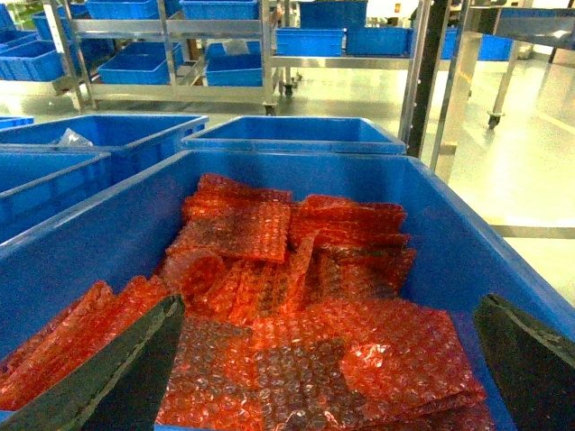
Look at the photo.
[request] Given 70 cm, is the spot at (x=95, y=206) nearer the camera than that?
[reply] yes
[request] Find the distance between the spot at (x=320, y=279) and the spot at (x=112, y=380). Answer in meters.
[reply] The distance is about 0.329 m.
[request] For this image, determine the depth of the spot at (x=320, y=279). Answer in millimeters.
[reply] 386 mm.
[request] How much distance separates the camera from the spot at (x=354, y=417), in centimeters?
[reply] Around 20.4 cm.
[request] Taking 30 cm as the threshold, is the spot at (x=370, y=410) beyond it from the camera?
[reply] no
